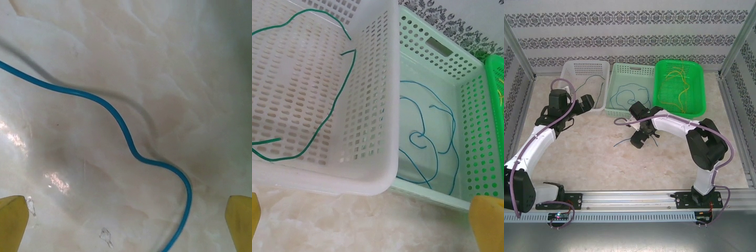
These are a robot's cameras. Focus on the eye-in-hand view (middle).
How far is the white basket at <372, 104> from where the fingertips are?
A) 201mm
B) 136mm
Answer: A
